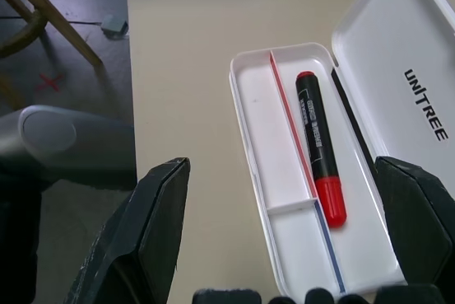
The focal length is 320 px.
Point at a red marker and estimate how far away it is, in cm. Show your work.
Pixel: (324, 169)
Endpoints: (309, 152), (332, 147)
Apparent size = √((332 - 309)² + (152 - 147)²) = 24 px
True size ≈ 1.7 cm
Depth = focal length × true size / apparent size = 320 × 1.7 / 24 = 22.7 cm
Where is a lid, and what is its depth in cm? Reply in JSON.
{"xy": [432, 105], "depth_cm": 19.9}
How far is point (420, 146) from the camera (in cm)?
20.7
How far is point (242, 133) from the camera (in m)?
0.251
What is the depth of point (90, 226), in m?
0.977
